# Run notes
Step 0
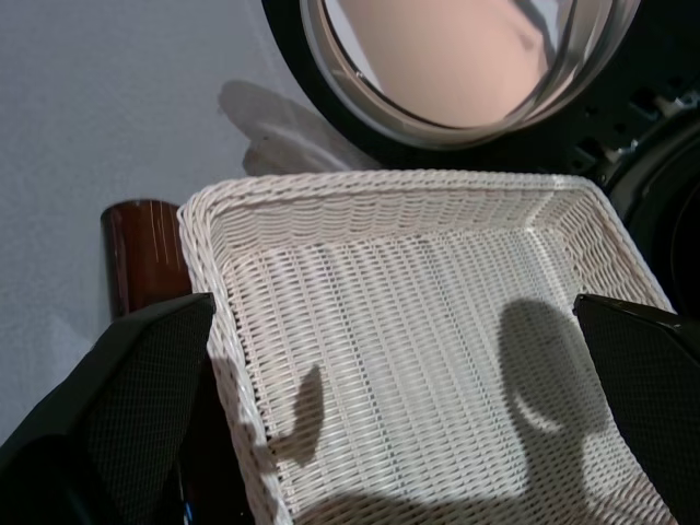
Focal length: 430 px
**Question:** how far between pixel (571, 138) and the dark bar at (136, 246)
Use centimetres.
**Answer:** 40.7 cm

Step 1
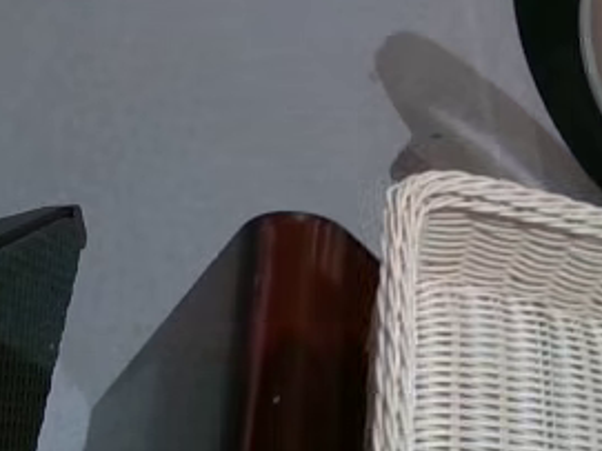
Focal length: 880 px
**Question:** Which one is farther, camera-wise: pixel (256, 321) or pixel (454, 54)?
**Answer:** pixel (454, 54)

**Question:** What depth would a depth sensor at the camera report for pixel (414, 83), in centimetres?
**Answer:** 95.0 cm

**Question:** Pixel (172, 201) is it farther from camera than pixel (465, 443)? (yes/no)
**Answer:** yes

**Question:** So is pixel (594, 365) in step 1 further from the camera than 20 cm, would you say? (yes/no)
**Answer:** yes

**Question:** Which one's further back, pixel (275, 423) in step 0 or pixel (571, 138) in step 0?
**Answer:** pixel (571, 138) in step 0

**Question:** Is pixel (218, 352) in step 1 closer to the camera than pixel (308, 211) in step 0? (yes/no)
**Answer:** no

